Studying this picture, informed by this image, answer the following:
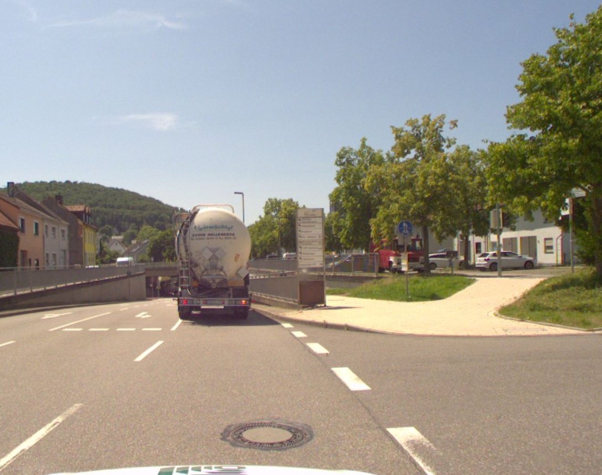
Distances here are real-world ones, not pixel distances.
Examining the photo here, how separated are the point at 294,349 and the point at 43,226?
1943 inches

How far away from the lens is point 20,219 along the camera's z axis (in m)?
44.2

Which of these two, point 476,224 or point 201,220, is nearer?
point 201,220

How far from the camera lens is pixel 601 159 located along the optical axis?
1643cm

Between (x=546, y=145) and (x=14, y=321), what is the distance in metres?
17.4

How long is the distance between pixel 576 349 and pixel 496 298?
401 inches

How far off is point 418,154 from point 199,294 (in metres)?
19.4

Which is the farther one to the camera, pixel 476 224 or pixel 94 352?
pixel 476 224

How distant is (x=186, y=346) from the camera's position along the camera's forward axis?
10346mm

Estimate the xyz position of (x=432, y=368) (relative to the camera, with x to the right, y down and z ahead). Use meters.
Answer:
(1.73, 1.81, 7.94)

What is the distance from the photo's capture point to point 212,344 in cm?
1073

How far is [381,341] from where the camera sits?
11.2 meters

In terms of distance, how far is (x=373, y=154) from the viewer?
3967 centimetres

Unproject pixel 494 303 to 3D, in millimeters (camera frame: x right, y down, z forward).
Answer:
(5656, 2047, 17913)

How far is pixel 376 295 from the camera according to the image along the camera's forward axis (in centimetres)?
2526

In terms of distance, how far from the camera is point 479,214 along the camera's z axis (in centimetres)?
4999

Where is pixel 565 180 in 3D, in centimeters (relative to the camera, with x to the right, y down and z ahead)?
(698, -150, 1664)

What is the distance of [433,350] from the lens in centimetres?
970

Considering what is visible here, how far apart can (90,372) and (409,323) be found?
8.94 meters

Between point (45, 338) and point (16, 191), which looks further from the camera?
point (16, 191)

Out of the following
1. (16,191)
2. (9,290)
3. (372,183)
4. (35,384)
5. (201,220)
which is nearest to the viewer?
(35,384)

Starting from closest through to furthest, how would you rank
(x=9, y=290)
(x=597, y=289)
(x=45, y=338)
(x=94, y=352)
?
(x=94, y=352) → (x=45, y=338) → (x=597, y=289) → (x=9, y=290)

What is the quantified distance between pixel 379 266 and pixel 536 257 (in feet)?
42.6
